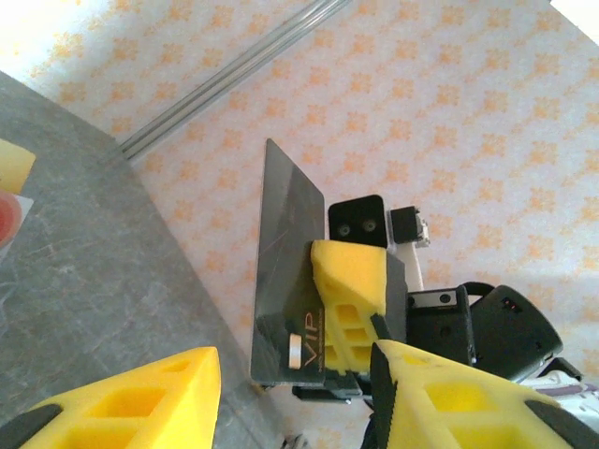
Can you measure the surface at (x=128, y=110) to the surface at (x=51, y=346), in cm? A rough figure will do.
60
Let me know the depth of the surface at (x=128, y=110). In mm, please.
786
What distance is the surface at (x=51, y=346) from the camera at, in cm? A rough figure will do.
33
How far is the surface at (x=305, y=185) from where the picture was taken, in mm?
158
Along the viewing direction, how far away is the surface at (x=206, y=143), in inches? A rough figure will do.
34
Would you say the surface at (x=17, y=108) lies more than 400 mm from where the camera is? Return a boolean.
true
